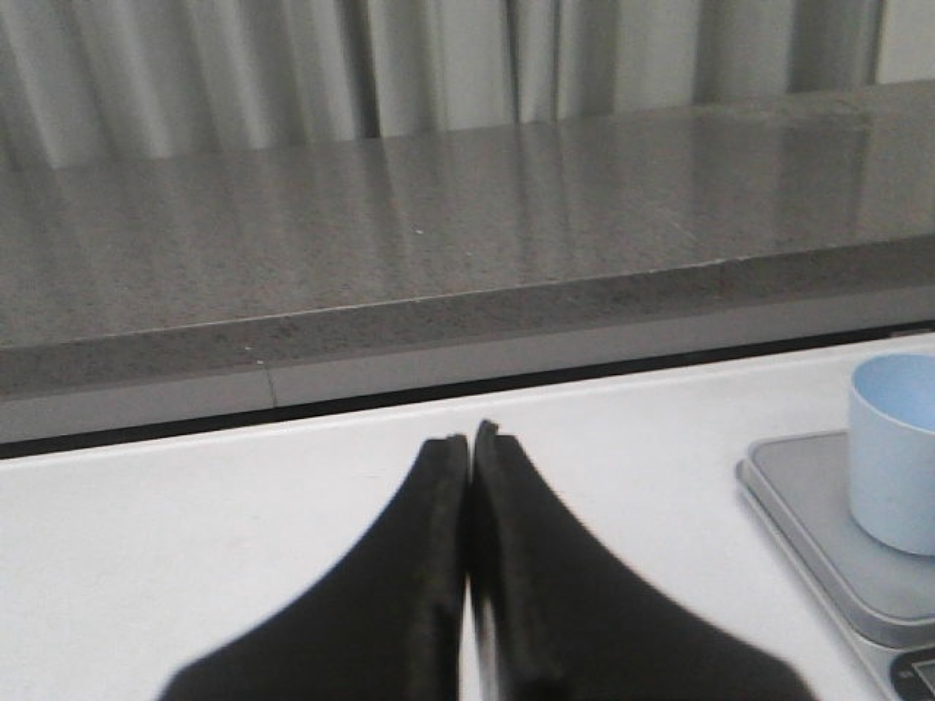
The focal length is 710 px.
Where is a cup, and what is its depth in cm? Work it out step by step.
Position in the image: (891, 441)
Edges: (891, 355), (891, 545)
Apparent size = 545 − 355 = 190 px
Real size ≈ 9.7 cm
Depth = focal length × real size ÷ apparent size = 710 × 9.7 ÷ 190 = 36.2 cm
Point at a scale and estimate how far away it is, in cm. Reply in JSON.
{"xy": [874, 587], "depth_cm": 35.3}
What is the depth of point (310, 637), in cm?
6.4
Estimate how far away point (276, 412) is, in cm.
60.0
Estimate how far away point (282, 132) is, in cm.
111.1
